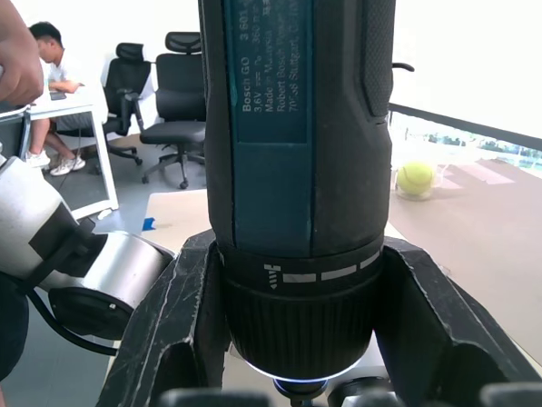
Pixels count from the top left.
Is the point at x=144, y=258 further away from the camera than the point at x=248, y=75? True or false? true
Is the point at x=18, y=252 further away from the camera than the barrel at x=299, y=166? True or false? true
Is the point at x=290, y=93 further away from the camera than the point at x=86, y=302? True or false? false
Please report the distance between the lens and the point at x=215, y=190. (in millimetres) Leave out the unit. 70
